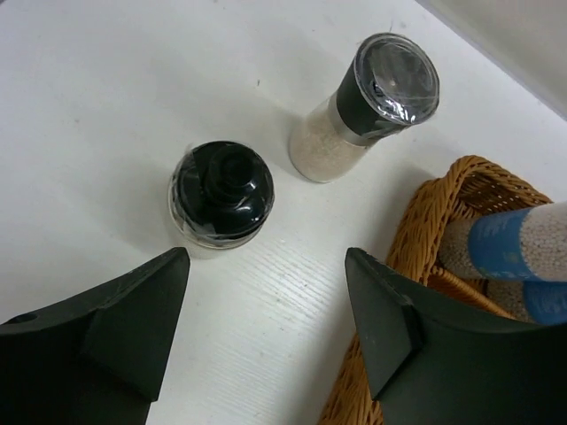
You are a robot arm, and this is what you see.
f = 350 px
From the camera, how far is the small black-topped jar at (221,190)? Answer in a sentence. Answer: The depth is 157 millimeters.
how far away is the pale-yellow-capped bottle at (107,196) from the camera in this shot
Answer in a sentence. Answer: I can't see the pale-yellow-capped bottle here.
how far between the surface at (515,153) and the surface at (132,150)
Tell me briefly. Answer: Looks like 429 millimeters.
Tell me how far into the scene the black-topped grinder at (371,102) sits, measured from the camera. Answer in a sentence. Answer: I'd say 205 millimeters.
